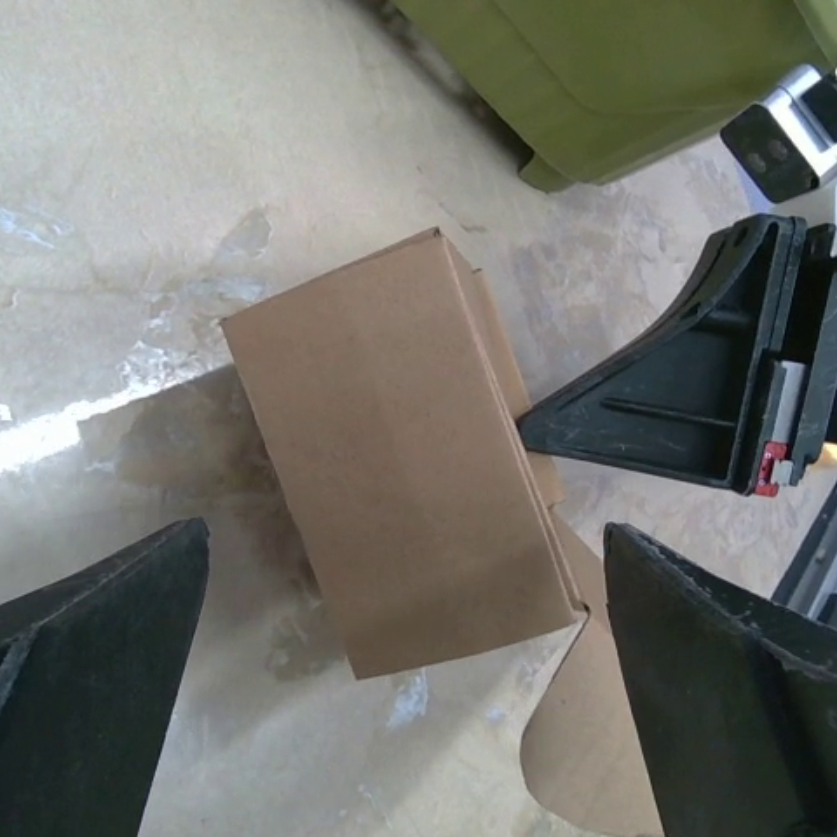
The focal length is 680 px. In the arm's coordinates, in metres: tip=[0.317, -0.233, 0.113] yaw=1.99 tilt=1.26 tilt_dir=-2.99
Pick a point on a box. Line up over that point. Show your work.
Box: at (381, 374)
Going straight down, the gripper lands at: (311, 554)
Offset right in the picture ≈ 0.001 m
Offset up in the picture ≈ 0.041 m
Picture right, in the arm's axes = (cos(yaw), sin(yaw)) = (cos(1.99), sin(1.99)) = (-0.407, 0.913)
Picture up, in the arm's axes = (-sin(yaw), cos(yaw)) = (-0.913, -0.407)
Move = offset right * picture right + offset up * picture up = 0.001 * (-0.407, 0.913) + 0.041 * (-0.913, -0.407) = (-0.038, -0.016) m
Goal = tip + move = (0.317, -0.233) + (-0.038, -0.016) = (0.279, -0.249) m
Length of the move = sqrt((-0.038)^2 + (-0.016)^2) = 0.041 m
Lined up before the move (within 0.02 m)? 0.041 >= 0.02, so no
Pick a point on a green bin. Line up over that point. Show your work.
Green bin: at (609, 86)
Going straight down, the gripper lands at: (311, 554)
Offset right in the picture ≈ 0.126 m
Offset up in the picture ≈ 0.220 m
Picture right, in the arm's axes = (cos(yaw), sin(yaw)) = (cos(1.99), sin(1.99)) = (-0.407, 0.913)
Picture up, in the arm's axes = (-sin(yaw), cos(yaw)) = (-0.913, -0.407)
Move = offset right * picture right + offset up * picture up = 0.126 * (-0.407, 0.913) + 0.220 * (-0.913, -0.407) = (-0.252, 0.025) m
Goal = tip + move = (0.317, -0.233) + (-0.252, 0.025) = (0.065, -0.208) m
Length of the move = sqrt((-0.252)^2 + 0.025^2) = 0.253 m
Lined up before the move (within 0.02 m)? 0.253 >= 0.02, so no
